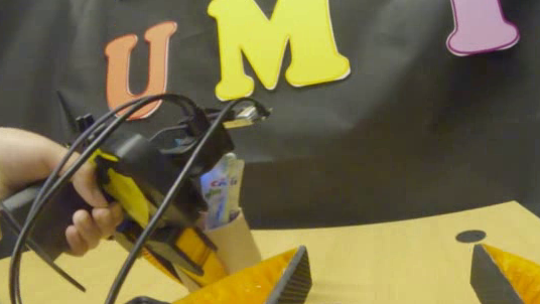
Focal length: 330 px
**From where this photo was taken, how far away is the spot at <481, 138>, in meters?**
0.537 meters

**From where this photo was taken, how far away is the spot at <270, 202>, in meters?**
0.769 meters

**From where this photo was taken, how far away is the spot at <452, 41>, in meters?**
0.511 meters

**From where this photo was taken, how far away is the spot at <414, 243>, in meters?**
0.510 meters

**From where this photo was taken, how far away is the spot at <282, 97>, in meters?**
0.729 meters

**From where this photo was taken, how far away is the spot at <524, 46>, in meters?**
0.443 meters

